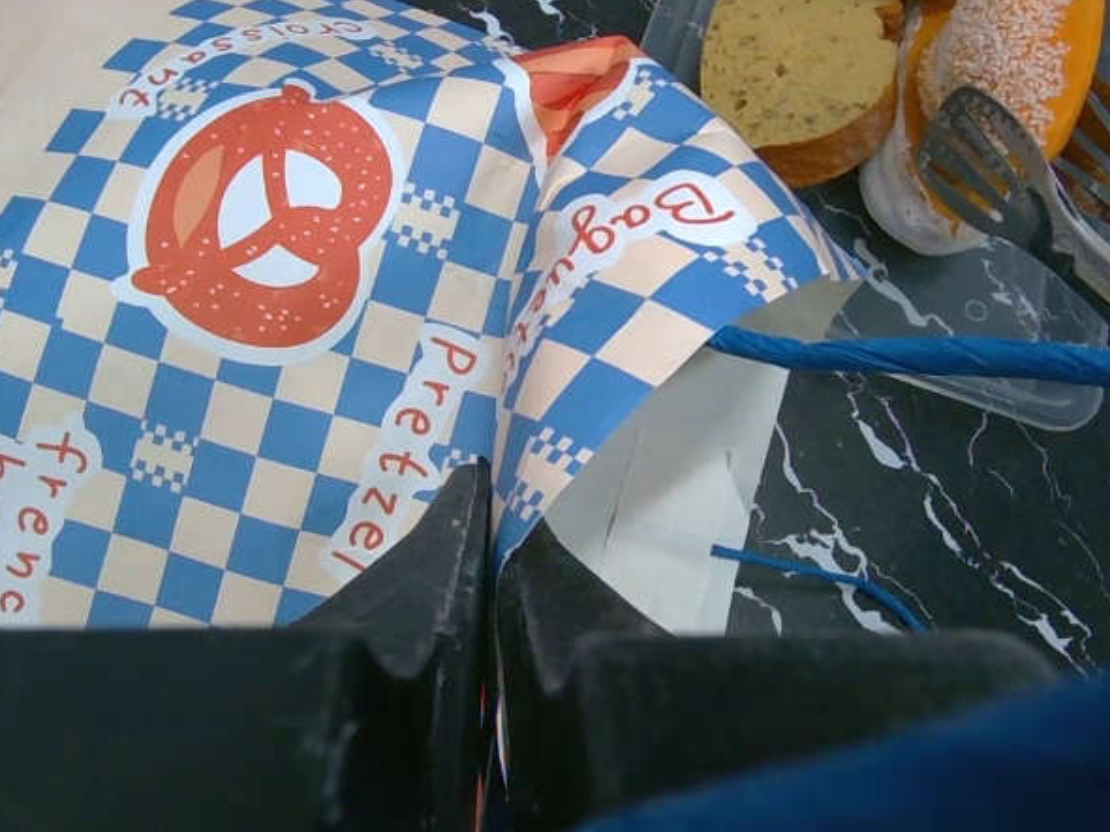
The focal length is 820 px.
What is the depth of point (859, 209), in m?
0.40
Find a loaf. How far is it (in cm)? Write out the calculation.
Location: (799, 46)
Edges: (700, 76), (895, 91)
Size in pixels = sqrt((895 - 700)**2 + (91 - 76)**2) = 196 px
Real size ~ 8.8 cm
Distance from the camera = focal length * real size / size in pixels = 820 * 8.8 / 196 = 36.8 cm
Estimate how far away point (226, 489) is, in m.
0.19
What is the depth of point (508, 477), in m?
0.12
